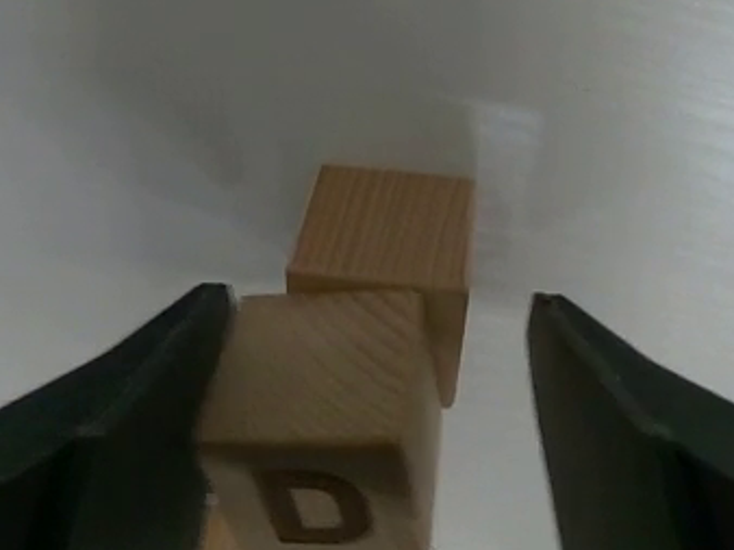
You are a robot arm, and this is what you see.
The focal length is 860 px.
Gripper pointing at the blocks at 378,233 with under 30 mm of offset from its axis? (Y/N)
Y
